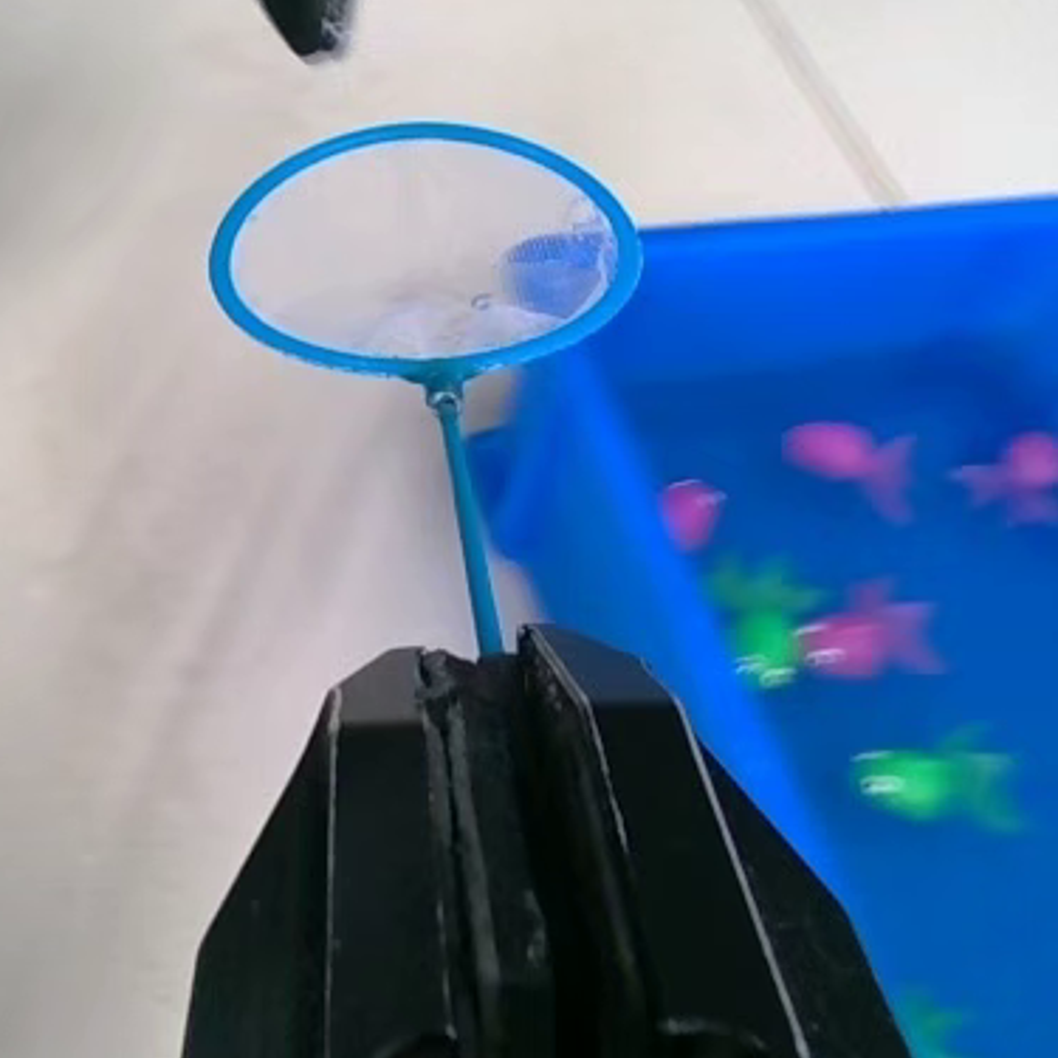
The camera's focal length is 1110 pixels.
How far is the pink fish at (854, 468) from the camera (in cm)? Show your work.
Physical size ≈ 3.8 cm
Edge pixels: (786, 455), (908, 479)
Size in the image = √((908 − 786)² + (479 − 455)²) = 124 px
Depth = focal length × physical size ÷ size in the image = 1110 × 3.8 ÷ 124 = 34.0 cm
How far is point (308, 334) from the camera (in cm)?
19.0
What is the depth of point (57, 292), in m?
0.351
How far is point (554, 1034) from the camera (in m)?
0.060
